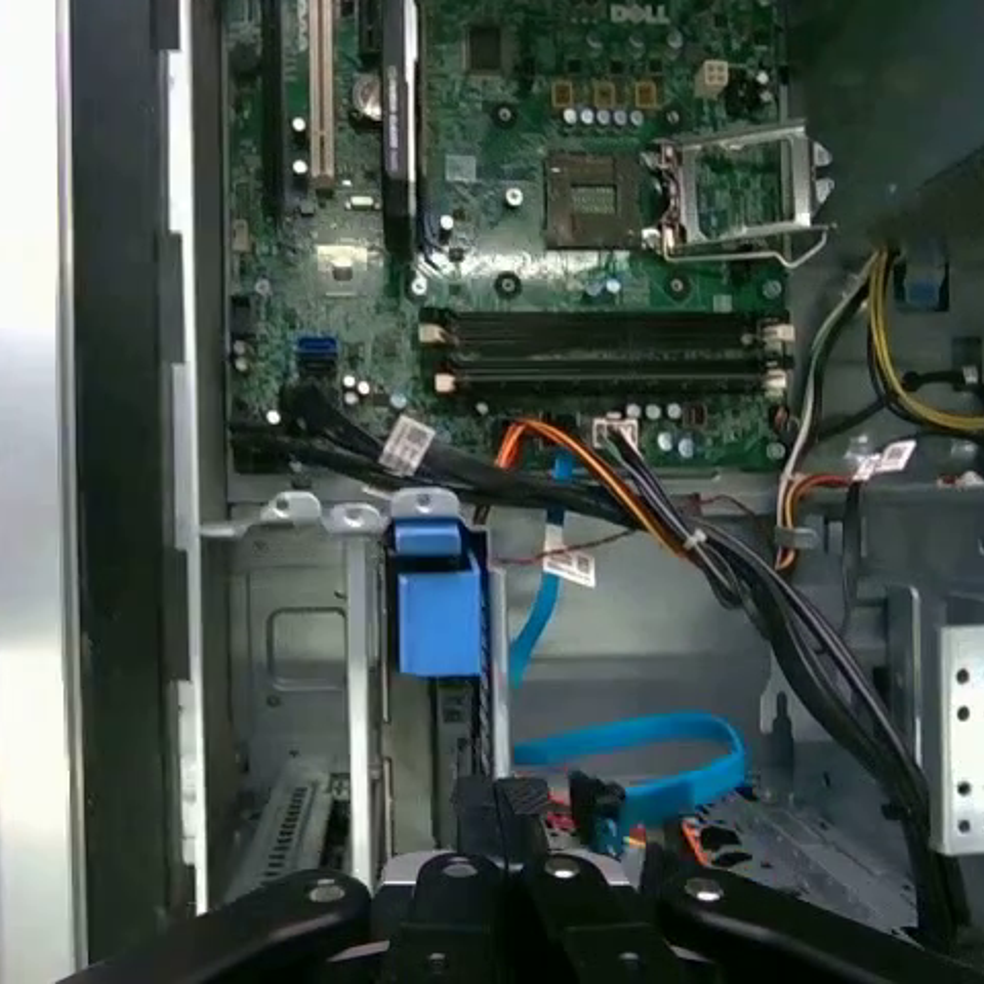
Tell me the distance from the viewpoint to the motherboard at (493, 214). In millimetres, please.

About 352 millimetres.

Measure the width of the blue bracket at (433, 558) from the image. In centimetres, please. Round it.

About 2 centimetres.

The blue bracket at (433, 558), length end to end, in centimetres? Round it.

About 4 centimetres.

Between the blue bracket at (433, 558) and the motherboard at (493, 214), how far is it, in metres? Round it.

About 0.20 metres.

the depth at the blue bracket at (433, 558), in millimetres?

About 211 millimetres.

